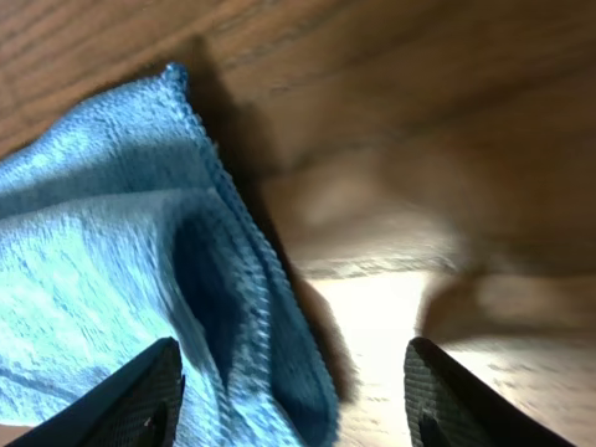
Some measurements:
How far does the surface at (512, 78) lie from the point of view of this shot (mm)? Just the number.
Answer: 75
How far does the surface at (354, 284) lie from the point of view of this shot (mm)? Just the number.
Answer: 105
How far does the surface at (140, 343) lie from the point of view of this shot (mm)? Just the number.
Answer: 121
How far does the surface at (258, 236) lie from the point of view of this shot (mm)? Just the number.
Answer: 106
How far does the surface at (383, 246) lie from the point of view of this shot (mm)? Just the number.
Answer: 98
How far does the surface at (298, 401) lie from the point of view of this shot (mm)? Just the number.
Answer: 114
